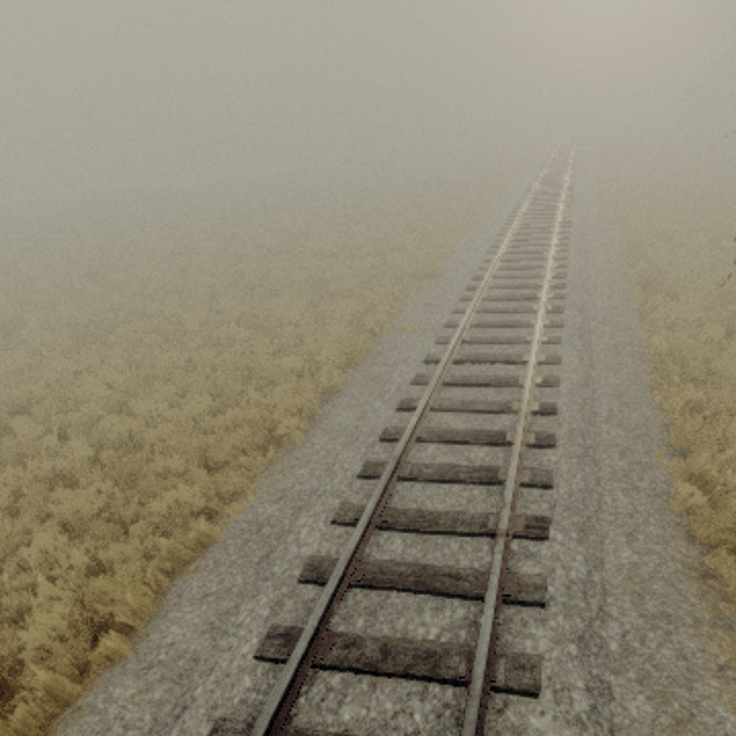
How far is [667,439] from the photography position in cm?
928

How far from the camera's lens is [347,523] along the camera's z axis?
750 centimetres

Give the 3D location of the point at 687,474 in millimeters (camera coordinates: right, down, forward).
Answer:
(4057, 1373, 8067)

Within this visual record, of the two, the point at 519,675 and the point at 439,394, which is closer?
the point at 519,675

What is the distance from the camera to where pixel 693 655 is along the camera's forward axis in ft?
17.7

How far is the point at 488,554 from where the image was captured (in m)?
6.75

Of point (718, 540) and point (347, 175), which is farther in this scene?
point (347, 175)

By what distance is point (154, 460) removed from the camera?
1084 cm

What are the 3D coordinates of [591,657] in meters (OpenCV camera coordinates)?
(1.94, 2.52, 5.37)

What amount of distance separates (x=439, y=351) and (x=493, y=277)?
582 centimetres

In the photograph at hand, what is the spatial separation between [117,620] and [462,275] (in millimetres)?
14600

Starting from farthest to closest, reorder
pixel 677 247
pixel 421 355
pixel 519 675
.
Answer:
pixel 677 247 → pixel 421 355 → pixel 519 675

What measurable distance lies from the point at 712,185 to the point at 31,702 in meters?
34.7

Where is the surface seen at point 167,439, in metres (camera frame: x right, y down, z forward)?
(-3.26, 1.22, 10.76)

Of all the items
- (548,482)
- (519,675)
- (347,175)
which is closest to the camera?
(519,675)

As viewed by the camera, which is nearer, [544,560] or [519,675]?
[519,675]

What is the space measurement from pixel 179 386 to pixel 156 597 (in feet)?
22.7

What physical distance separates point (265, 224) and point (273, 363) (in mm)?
20664

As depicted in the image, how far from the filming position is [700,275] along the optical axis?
687 inches

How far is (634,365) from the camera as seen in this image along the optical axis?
38.6 ft

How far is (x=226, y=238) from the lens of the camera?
30153mm
